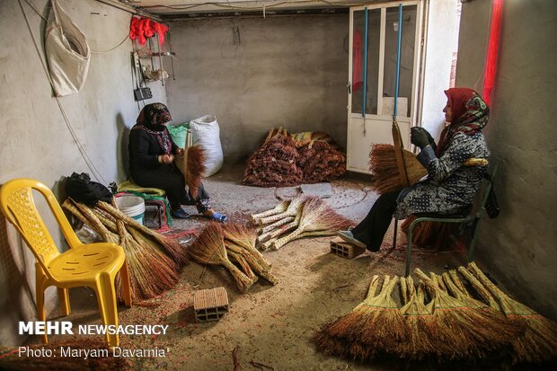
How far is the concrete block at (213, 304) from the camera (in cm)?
296.3
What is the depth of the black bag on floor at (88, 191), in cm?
344.5
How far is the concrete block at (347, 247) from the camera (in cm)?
381.6
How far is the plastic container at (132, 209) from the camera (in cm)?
410.9
